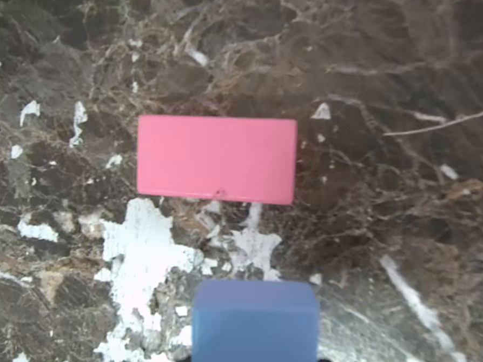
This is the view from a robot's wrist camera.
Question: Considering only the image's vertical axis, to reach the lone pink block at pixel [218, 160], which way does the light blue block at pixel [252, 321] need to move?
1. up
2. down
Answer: 1

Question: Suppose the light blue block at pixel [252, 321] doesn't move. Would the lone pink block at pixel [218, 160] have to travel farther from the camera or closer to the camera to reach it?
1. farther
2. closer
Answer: 2

